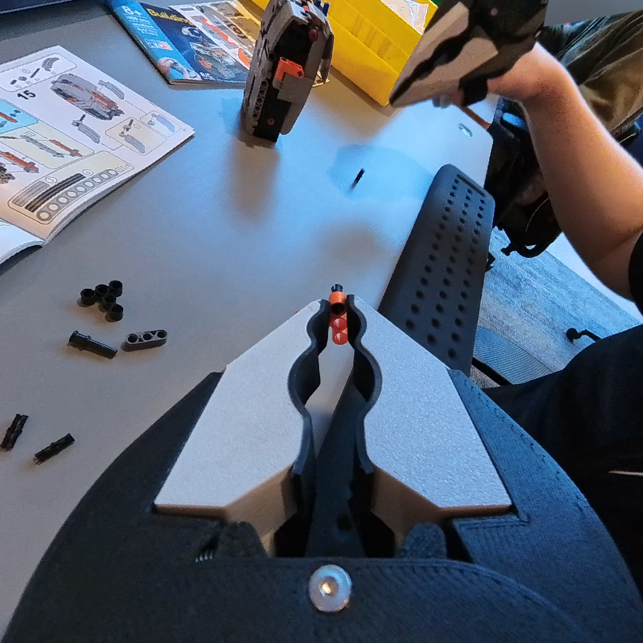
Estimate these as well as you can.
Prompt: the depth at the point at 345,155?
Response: Around 17.9 in

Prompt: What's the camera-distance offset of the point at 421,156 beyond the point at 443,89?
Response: Around 7.6 in

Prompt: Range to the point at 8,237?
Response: Around 8.8 in

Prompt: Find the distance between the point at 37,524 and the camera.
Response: Around 6.7 in

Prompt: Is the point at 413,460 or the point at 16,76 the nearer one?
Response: The point at 413,460

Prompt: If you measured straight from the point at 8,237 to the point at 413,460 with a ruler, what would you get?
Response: Around 10.3 in

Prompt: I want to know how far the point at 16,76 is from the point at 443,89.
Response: Around 14.1 in

